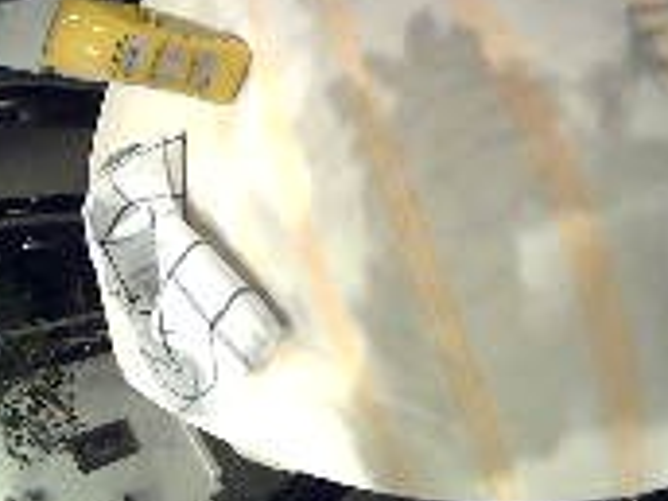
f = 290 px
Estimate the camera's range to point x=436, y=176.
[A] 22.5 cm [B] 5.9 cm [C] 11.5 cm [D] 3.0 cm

C

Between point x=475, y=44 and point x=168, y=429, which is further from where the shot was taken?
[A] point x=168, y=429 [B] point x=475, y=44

A

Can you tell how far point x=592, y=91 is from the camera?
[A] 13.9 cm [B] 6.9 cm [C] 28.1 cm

B

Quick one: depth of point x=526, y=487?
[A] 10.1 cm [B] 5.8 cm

A

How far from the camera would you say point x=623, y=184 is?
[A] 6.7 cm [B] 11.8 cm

A

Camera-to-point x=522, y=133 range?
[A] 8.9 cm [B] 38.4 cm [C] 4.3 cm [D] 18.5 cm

A

